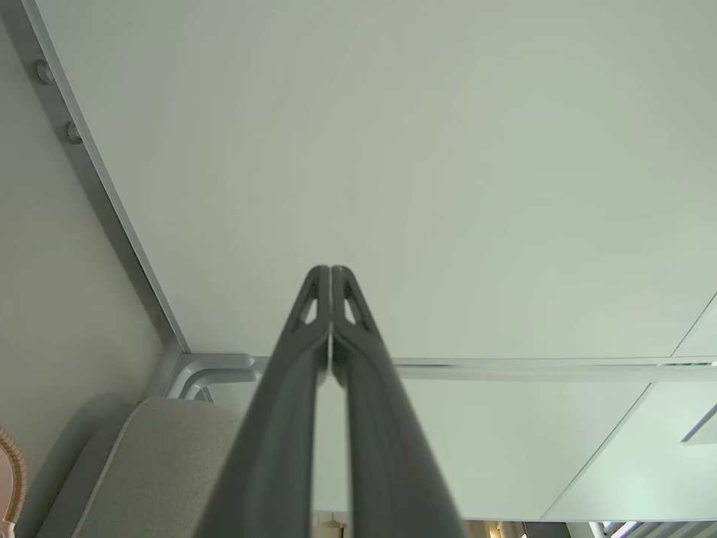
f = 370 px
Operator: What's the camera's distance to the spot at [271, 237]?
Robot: Roughly 0.653 m
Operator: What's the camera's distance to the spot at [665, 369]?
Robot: Roughly 0.815 m
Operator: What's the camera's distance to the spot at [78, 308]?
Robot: Roughly 0.603 m
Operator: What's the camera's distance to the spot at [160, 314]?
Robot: Roughly 0.869 m
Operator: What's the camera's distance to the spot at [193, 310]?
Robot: Roughly 0.773 m
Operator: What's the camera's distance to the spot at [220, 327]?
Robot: Roughly 0.807 m
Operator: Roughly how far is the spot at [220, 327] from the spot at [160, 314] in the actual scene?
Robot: Roughly 0.195 m
